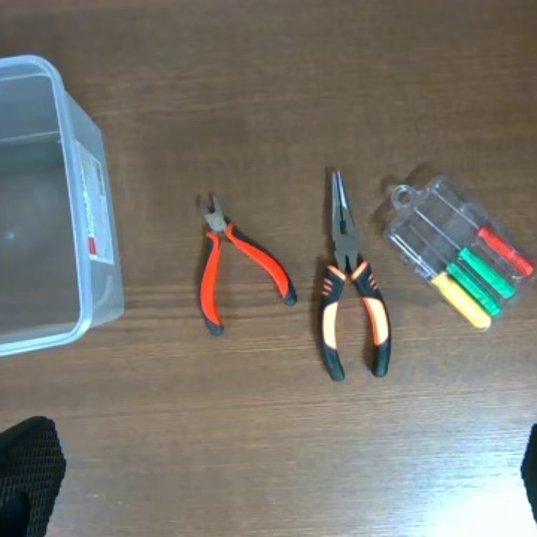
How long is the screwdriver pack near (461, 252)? About 0.133 m.
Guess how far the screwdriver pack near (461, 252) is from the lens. I'd estimate 0.392 m.
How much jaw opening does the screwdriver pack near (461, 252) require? Approximately 0.077 m.
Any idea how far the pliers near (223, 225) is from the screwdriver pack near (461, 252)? They're about 0.195 m apart.
